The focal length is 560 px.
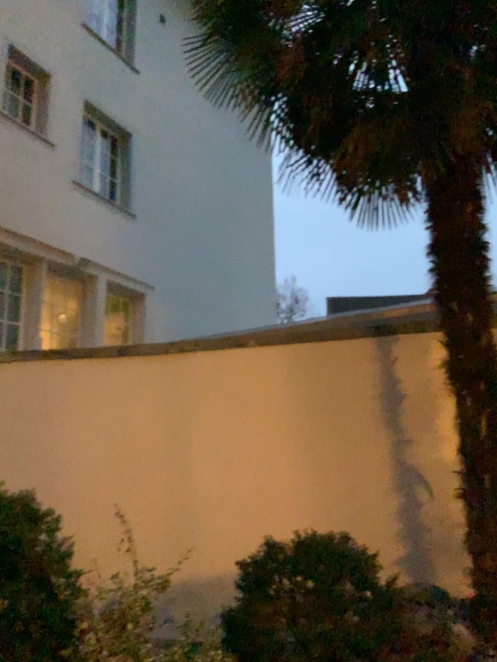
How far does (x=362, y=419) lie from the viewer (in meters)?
4.00

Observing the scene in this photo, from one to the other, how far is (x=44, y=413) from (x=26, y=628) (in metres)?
2.92

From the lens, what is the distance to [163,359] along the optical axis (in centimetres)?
452

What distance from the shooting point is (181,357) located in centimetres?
448

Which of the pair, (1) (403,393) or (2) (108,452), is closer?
(1) (403,393)

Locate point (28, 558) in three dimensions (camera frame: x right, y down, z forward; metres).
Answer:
(-0.81, 0.87, 2.05)

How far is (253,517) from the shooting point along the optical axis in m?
4.00

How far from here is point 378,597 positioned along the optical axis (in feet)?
7.77

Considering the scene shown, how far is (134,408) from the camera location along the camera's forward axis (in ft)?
14.8

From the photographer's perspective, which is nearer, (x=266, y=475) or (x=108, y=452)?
(x=266, y=475)

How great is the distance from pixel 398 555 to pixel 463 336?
155 cm

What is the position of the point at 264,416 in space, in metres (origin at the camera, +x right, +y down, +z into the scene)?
(0.13, 0.70, 4.21)

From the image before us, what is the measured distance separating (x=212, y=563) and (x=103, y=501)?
1.00 metres

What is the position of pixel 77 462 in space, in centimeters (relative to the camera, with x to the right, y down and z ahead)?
(-137, 112, 448)

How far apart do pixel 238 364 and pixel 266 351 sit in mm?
250

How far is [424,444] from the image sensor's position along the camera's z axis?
3850mm

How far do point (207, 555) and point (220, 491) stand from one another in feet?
1.49

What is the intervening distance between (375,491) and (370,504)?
94mm

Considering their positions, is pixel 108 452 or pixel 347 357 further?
pixel 108 452

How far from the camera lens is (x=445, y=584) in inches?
139

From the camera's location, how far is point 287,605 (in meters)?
2.37
